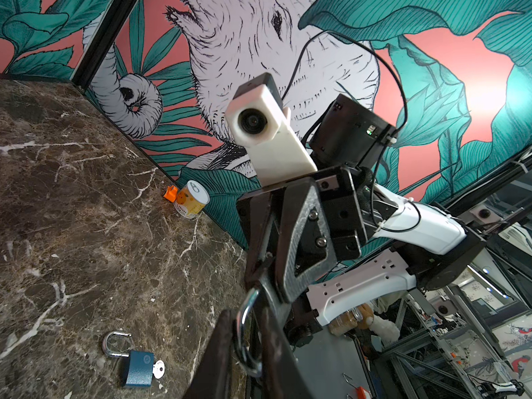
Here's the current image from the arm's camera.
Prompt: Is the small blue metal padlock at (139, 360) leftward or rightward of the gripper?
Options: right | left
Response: left

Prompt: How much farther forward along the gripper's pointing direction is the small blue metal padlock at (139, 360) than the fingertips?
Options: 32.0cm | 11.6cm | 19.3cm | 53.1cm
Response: 11.6cm

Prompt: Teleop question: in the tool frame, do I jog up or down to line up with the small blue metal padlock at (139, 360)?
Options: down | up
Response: down

